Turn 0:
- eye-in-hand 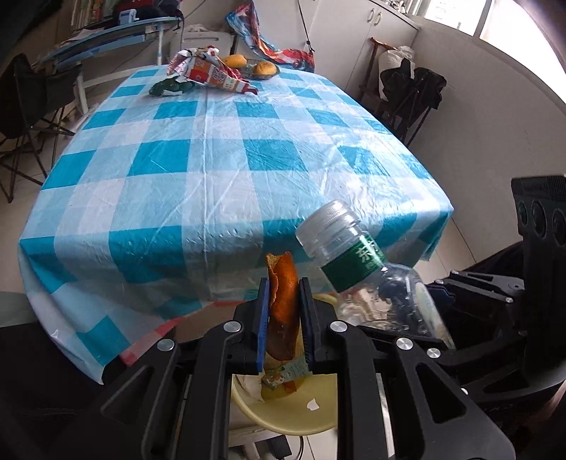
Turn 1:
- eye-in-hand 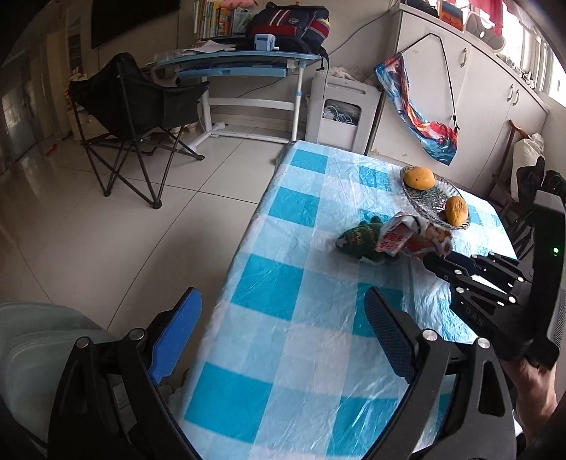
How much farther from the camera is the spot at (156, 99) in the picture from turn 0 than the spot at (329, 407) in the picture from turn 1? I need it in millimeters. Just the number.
116
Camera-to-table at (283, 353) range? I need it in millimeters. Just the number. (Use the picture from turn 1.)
154
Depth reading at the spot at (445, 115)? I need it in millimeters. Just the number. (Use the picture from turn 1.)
791
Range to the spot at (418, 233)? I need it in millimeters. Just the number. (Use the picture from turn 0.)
235
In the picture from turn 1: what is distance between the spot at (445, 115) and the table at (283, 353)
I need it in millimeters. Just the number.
1287
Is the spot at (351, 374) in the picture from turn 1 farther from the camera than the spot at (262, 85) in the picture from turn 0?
nope
